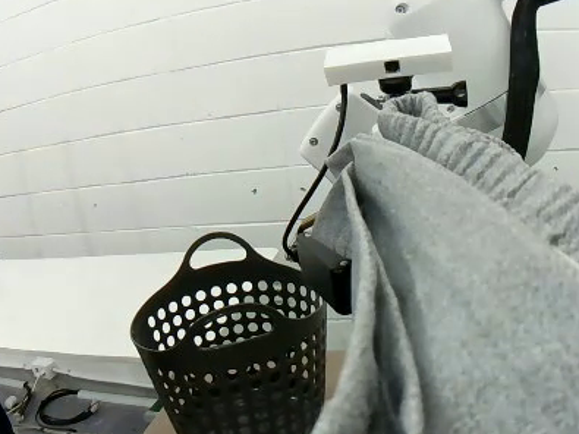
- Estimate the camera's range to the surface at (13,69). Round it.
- ~185 cm
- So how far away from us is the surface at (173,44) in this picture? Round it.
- ~172 cm
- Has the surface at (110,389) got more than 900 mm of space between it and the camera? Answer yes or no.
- Yes
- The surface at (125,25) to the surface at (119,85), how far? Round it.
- ~22 cm
